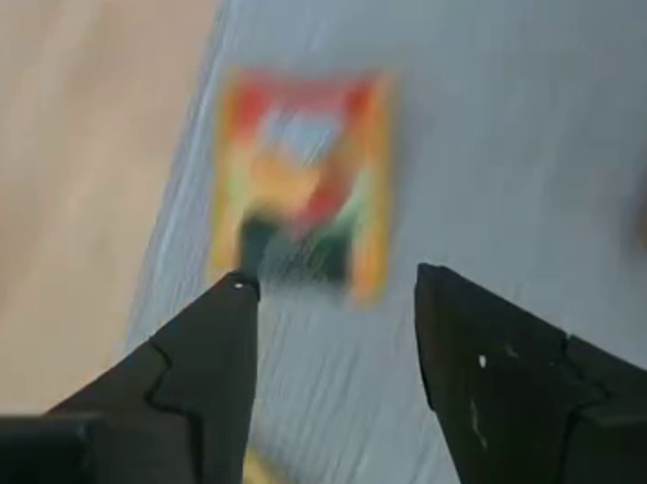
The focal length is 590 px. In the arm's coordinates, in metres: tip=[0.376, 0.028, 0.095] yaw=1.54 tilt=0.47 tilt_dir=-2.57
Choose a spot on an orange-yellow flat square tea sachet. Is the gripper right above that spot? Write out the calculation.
Orange-yellow flat square tea sachet: pixel (301, 180)
Where the gripper would land: (386, 243)
Error right in the picture: about -0.030 m
Error up in the picture: about 0.023 m
Picture right, in the arm's axes = (cos(yaw), sin(yaw)) = (cos(1.54), sin(1.54)) = (0.031, 1.000)
Picture up, in the arm's axes = (-sin(yaw), cos(yaw)) = (-1.000, 0.031)
Move = error right * picture right + error up * picture up = -0.030 * (0.031, 1.000) + 0.023 * (-1.000, 0.031) = (-0.024, -0.029) m
Target = tip + move = (0.376, 0.028) + (-0.024, -0.029) = (0.352, -0.001) m
Distance to move = sqrt((-0.024)^2 + (-0.029)^2) = 0.038 m
Lined up (within 0.02 m)? 0.038 >= 0.02, so no
